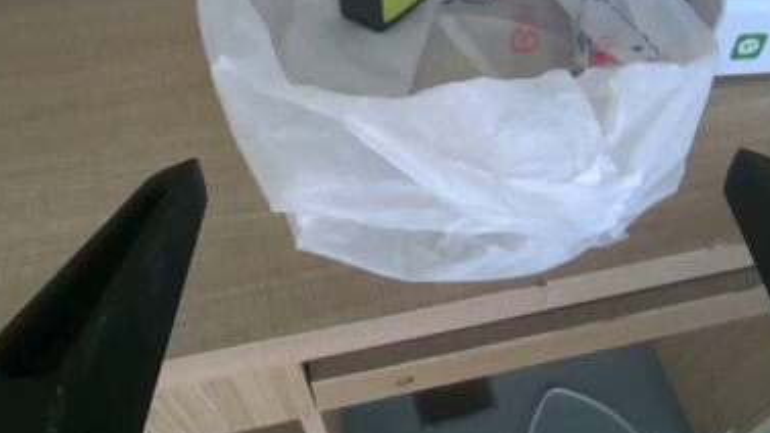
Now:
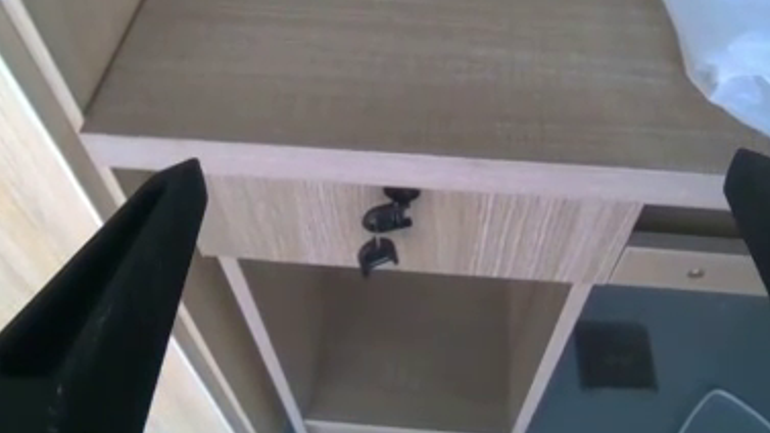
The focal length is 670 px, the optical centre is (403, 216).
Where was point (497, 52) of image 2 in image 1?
[77, 221]
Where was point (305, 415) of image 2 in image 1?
out of view
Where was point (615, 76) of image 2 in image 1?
[218, 220]
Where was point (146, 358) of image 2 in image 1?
on the gripper
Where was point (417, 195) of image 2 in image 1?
hidden
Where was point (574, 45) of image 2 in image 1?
hidden
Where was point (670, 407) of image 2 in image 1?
[512, 420]
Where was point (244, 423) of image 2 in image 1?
out of view
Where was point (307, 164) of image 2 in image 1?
out of view
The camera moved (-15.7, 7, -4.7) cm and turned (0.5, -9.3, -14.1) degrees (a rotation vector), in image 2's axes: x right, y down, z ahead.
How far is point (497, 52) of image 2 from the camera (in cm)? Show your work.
Match in image 1: (77, 221)
Lens distortion: small
Corrected for the turn = (77, 221) rotated by (-0.5, 9.3, 14.1) degrees = (209, 164)
Disparity in x = 209 - 497 = -288 px
Pixels from centre = 209 - 403 = -194 px
Depth = (focal length × move right - pixels from centre × move ahead) / disparity = (670 × (-15.7) - (-194) × (-4.7)) / (-288) = (-10519 - 911.8) / (-288) = -11430.8 / (-288) = 39.7 cm
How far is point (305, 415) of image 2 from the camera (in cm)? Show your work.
Match in image 1: out of view, so can't triangulate
Depth ≈ 81.6 cm
